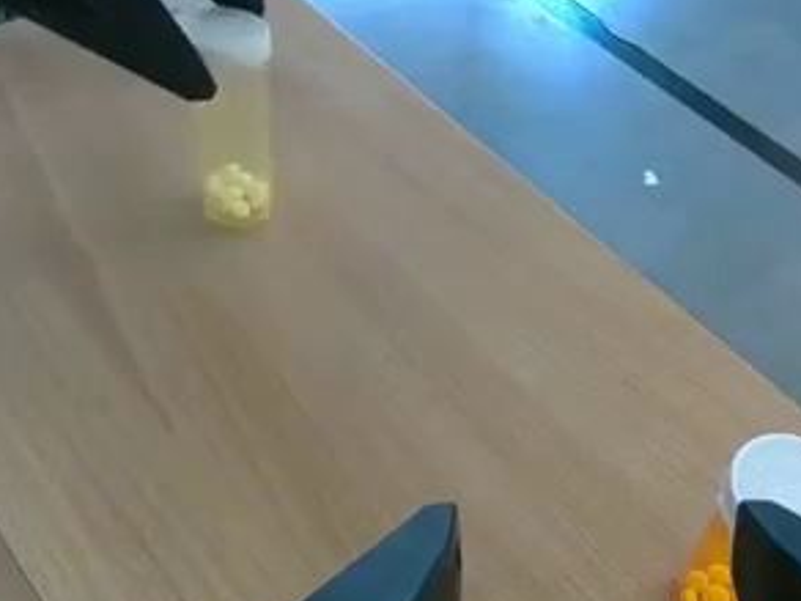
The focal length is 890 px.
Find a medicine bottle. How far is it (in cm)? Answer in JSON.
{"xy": [237, 138], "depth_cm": 26.5}
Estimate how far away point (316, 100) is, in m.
0.327
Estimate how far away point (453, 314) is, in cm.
27.6
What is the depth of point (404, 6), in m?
1.978
